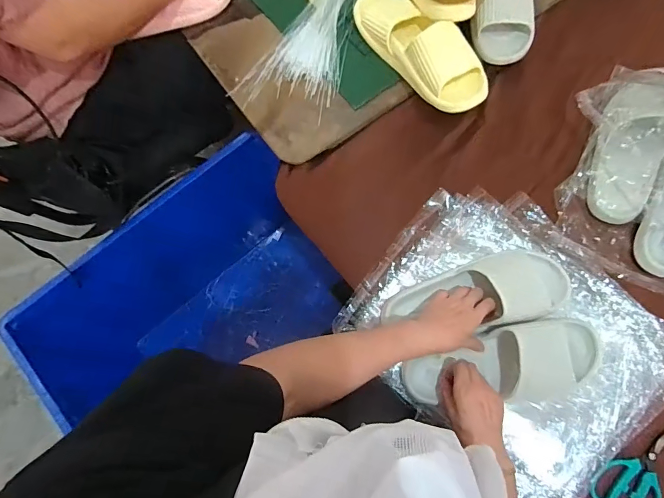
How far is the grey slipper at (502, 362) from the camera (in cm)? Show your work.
Edges: (403, 385), (598, 351)
Physical size parallel to the image plane ≈ 29.2 cm
Size in pixels = √((598 - 403)² + (385 - 351)²) = 198 px
Focal length ≈ 380 px
Distance from the camera = focal length · physical size / size in pixels = 380 · 29.2 / 198 = 56.0 cm
